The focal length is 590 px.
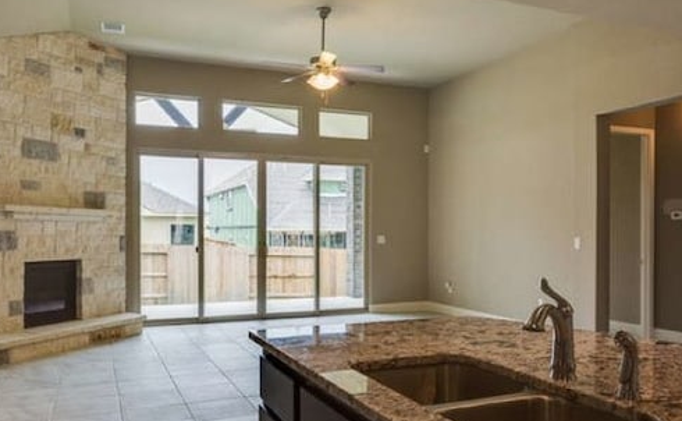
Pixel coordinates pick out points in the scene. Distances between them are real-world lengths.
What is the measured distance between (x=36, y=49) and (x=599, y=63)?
597cm

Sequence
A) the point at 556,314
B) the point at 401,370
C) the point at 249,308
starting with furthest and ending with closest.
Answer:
the point at 249,308 > the point at 401,370 > the point at 556,314

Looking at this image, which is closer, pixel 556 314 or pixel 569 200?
pixel 556 314

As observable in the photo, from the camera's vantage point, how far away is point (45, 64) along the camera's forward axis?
6.50 m

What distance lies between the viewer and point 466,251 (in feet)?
27.1

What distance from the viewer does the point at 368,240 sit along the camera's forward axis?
876 centimetres

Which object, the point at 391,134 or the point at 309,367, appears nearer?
the point at 309,367

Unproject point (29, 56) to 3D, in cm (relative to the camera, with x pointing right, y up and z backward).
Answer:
(-333, 165, -632)

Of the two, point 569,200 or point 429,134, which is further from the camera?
point 429,134

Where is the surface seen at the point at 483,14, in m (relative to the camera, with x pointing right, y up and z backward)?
(1.44, 1.97, -5.88)

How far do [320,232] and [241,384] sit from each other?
383 centimetres

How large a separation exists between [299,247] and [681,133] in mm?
5003

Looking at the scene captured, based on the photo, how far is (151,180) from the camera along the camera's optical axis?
25.2 ft

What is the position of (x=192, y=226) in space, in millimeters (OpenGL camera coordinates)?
(-1972, -214, -7812)

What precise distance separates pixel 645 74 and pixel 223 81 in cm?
511

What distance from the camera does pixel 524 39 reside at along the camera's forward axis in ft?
22.2

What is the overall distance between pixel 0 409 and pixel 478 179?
6049 mm

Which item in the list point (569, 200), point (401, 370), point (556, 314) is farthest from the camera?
point (569, 200)

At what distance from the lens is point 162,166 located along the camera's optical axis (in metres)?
7.74

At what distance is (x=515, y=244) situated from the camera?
7327 millimetres

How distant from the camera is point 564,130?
21.6 ft

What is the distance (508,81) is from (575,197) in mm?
1924

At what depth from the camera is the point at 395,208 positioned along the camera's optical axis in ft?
29.3
